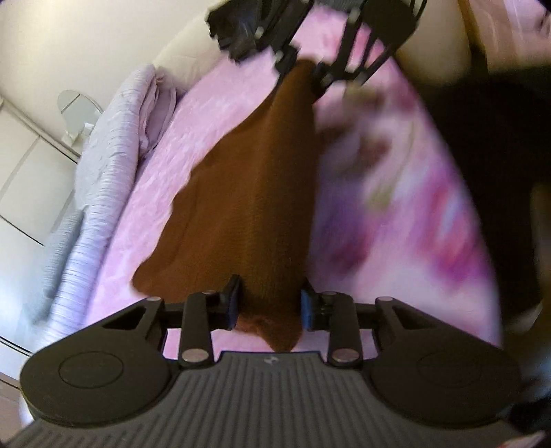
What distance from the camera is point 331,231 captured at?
0.608 ft

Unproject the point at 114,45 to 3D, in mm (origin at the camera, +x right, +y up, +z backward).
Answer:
(-948, 1065, -1053)

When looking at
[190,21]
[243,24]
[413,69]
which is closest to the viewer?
[413,69]

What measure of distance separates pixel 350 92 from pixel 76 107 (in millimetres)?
2053

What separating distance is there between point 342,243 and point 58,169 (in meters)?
2.480

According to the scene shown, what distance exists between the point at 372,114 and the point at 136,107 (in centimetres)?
100.9

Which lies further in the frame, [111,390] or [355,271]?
[355,271]

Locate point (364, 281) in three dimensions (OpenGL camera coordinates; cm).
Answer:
(5.9, -3.8, -14.9)

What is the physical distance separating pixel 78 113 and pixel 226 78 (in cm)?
153.7

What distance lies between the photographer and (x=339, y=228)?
0.181m

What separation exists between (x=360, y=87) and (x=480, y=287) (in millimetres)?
233

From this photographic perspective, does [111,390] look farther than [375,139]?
No

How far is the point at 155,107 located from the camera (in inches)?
40.58

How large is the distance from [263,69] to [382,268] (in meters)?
0.541

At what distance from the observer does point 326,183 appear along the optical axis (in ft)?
0.695

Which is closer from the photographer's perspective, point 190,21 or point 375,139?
point 375,139

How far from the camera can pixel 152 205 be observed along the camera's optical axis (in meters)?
0.566

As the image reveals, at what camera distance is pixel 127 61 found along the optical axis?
1.160 meters

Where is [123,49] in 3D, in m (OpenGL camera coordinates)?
(-0.889, 1.034, -1.088)

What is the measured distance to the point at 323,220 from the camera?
0.195 meters

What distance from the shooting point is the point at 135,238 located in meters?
0.555

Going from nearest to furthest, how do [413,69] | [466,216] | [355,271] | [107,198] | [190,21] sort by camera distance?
[466,216] < [355,271] < [413,69] < [107,198] < [190,21]

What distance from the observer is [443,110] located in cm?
15.8
